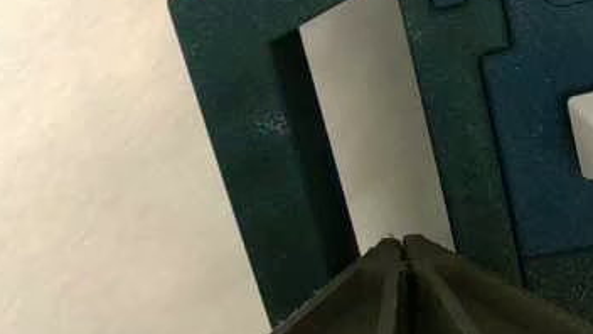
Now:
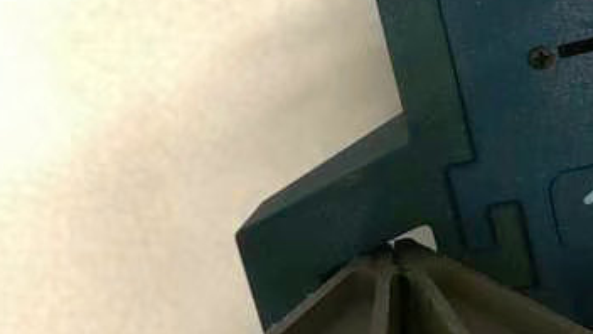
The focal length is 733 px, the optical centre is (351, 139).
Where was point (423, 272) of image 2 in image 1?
on the gripper
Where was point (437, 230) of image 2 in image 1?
moved
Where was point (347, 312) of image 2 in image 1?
on the gripper
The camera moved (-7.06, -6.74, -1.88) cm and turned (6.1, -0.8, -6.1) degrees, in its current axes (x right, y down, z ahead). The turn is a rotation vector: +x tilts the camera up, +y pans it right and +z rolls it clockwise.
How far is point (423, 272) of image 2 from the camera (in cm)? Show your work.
Match in image 1: it moves with the camera, so can't triangulate
Depth by eye ≈ 11.6 cm
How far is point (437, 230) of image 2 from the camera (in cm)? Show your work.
Match in image 1: it moved, so can't triangulate
Depth by eye ≈ 14.3 cm
